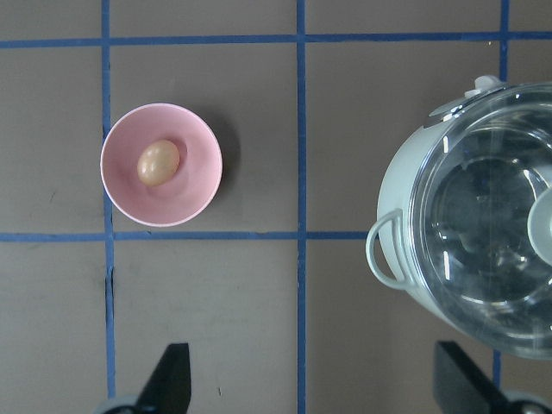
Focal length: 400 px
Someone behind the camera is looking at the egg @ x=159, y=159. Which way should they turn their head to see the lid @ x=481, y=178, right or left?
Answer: Right
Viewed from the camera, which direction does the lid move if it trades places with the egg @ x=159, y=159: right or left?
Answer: Left
